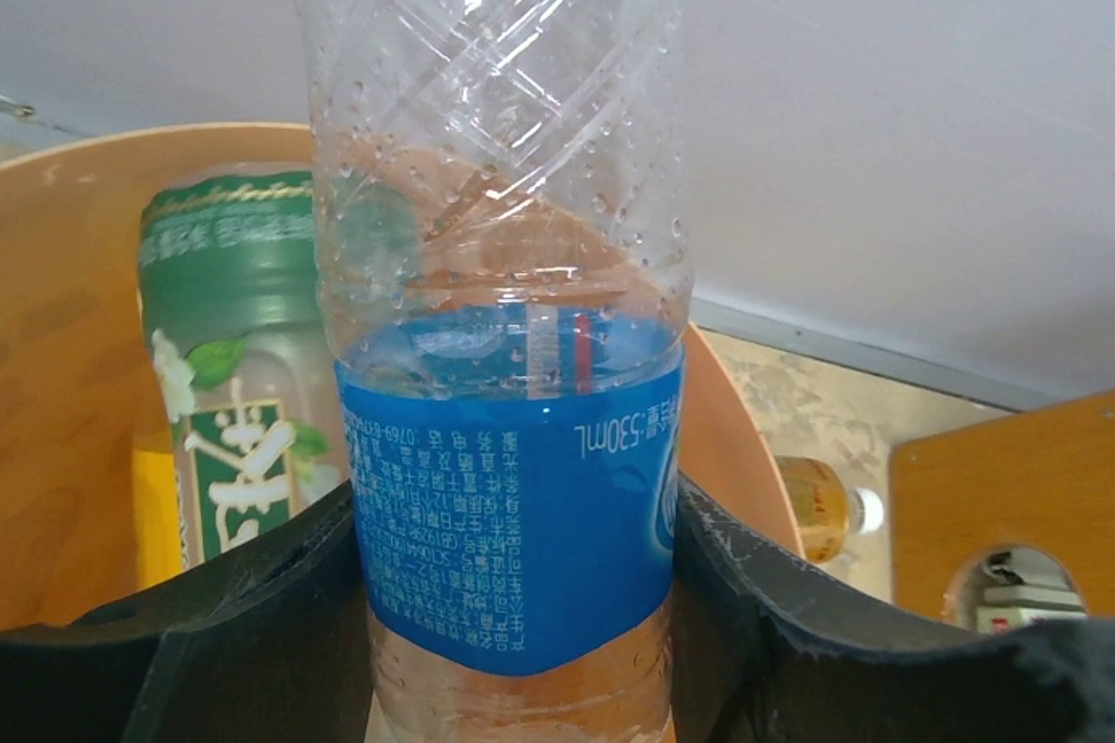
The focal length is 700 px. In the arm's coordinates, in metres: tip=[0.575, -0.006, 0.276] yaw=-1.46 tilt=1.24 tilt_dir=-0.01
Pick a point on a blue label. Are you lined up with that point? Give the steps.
Blue label: at (514, 488)
Where the gripper would land if lowered straight down: (525, 477)
Error right in the image ≈ -0.018 m
Error up in the image ≈ -0.014 m
Image right, in the arm's axes = (cos(yaw), sin(yaw)) = (cos(-1.46), sin(-1.46)) = (0.111, -0.994)
Image up, in the arm's axes = (-sin(yaw), cos(yaw)) = (0.994, 0.111)
Move = error right × image right + error up × image up = -0.018 × (0.111, -0.994) + (-0.014) × (0.994, 0.111) = (-0.016, 0.016) m
Goal = tip + move = (0.575, -0.006) + (-0.016, 0.016) = (0.559, 0.010) m
Distance to move = √((-0.016)² + 0.016²) = 0.023 m
Lined up (within 0.02 m)? 0.023 ≥ 0.02, so no
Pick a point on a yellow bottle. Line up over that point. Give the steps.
Yellow bottle: at (842, 512)
Where the gripper would land if lowered straight down: (525, 477)
Error right in the image ≈ 0.249 m
Error up in the image ≈ 0.037 m, after correcting for the viewing angle (in raw pixels, the point is below the landing spot)
Image right, in the arm's axes = (cos(yaw), sin(yaw)) = (cos(-1.46), sin(-1.46)) = (0.111, -0.994)
Image up, in the arm's axes = (-sin(yaw), cos(yaw)) = (0.994, 0.111)
Move = error right × image right + error up × image up = 0.249 × (0.111, -0.994) + 0.037 × (0.994, 0.111) = (0.064, -0.243) m
Goal = tip + move = (0.575, -0.006) + (0.064, -0.243) = (0.639, -0.249) m
Distance to move = √(0.064² + (-0.243)²) = 0.251 m
Lined up to begin with (within 0.02 m)? 0.251 ≥ 0.02, so no
